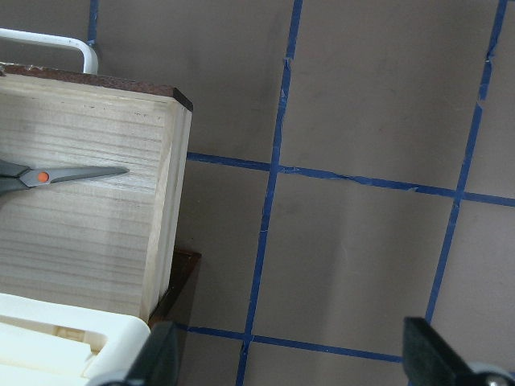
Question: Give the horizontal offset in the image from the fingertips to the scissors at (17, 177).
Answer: Estimate: 25.2 centimeters left.

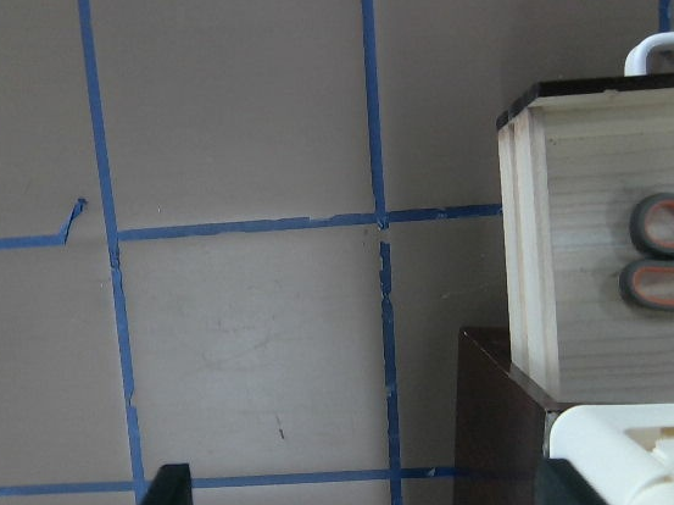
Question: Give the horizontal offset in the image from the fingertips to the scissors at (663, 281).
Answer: Estimate: 22.4 centimeters right.

